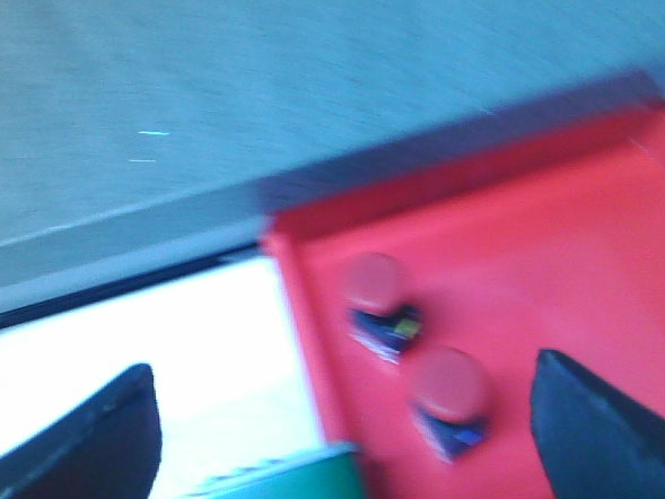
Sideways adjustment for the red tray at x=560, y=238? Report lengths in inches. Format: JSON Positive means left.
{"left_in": -6}

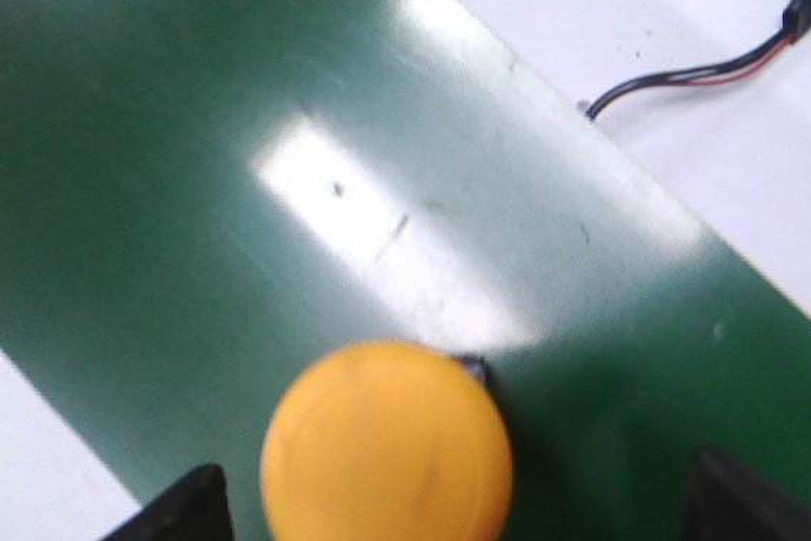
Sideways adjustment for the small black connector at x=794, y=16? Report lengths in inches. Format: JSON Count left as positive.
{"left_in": -5}

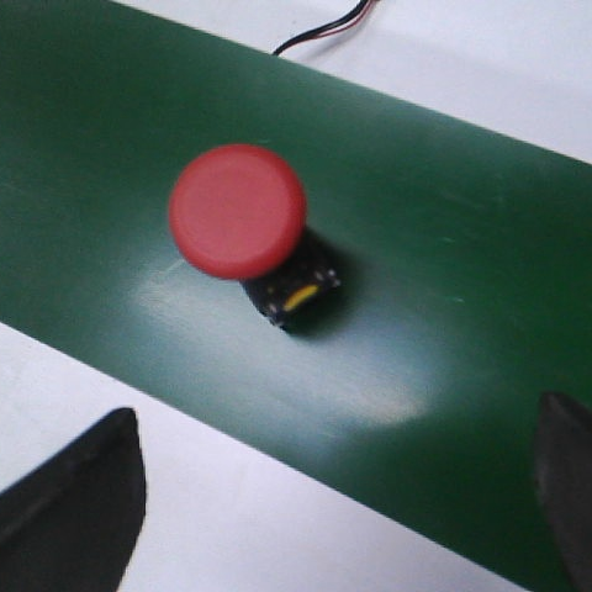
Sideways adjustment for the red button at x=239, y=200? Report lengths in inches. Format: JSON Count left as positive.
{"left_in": 1}

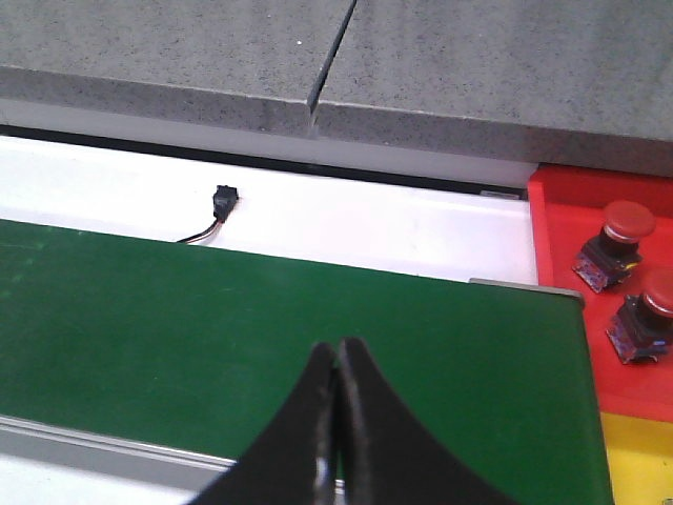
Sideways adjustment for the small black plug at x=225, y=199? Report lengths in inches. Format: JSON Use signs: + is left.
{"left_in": 4}

